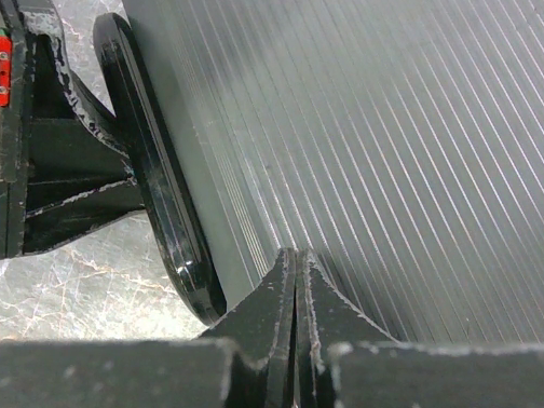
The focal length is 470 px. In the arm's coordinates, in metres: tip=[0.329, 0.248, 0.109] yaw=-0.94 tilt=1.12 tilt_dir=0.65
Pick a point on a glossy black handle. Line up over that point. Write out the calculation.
Glossy black handle: at (143, 133)
Where the gripper would land: (296, 258)
Error right in the image ~ -0.057 m
Error up in the image ~ 0.048 m
Image right, in the arm's axes = (cos(yaw), sin(yaw)) = (cos(-0.94), sin(-0.94)) = (0.590, -0.808)
Image up, in the arm's axes = (-sin(yaw), cos(yaw)) = (0.808, 0.590)
Move = error right * image right + error up * image up = -0.057 * (0.590, -0.808) + 0.048 * (0.808, 0.590) = (0.005, 0.074) m
New position = tip + move = (0.329, 0.248) + (0.005, 0.074) = (0.334, 0.322) m
Distance to move = sqrt(0.005**2 + 0.074**2) = 0.074 m
Lined up to begin with (within 0.02 m)? 0.074 >= 0.02, so no
